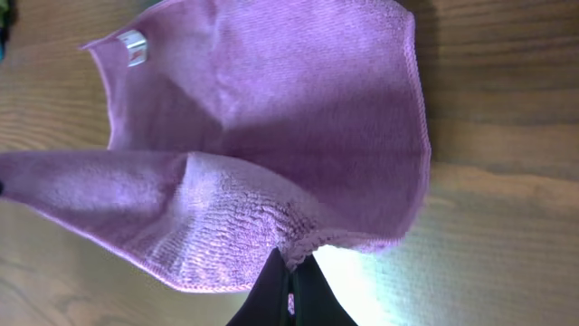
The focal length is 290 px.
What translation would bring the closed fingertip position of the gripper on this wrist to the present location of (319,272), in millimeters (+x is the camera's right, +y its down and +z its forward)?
(9, -7, -20)

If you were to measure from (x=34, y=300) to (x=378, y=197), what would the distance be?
21.89 inches

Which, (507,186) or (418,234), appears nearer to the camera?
(507,186)

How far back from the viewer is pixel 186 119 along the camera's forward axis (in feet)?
0.819

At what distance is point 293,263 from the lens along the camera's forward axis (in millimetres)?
79

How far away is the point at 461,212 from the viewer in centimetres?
16.4

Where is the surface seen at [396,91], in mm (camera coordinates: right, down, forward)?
(64, -41, 171)

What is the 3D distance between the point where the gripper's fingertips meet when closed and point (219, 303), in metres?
0.200

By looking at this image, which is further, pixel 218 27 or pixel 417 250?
pixel 218 27

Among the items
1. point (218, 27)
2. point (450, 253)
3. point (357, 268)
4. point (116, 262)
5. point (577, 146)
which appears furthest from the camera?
point (116, 262)

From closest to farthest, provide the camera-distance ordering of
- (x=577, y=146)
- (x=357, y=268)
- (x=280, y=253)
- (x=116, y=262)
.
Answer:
(x=280, y=253) → (x=577, y=146) → (x=357, y=268) → (x=116, y=262)

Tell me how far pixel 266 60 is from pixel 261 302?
0.179 meters

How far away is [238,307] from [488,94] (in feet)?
0.785

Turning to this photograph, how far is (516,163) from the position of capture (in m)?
0.150

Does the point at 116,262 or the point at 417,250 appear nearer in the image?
the point at 417,250

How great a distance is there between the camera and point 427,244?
17.4 cm

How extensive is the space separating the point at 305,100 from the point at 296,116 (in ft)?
0.040

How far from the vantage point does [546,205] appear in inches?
5.72

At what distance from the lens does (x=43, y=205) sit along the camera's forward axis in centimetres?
20.6

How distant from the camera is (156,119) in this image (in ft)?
0.876

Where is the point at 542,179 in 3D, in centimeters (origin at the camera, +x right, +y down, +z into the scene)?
(12.8, 0.9, 14.5)

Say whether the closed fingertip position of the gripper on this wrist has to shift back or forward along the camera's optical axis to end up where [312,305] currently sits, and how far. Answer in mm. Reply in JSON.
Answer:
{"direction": "back", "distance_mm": 36}

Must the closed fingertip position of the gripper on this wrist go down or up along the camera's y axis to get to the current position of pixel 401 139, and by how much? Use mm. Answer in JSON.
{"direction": "up", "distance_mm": 48}

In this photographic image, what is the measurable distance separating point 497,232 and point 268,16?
0.192 m

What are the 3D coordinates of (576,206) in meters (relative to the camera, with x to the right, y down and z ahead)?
(0.140, 0.022, 0.140)

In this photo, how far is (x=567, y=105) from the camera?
0.138 meters

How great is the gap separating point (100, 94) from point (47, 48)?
123 millimetres
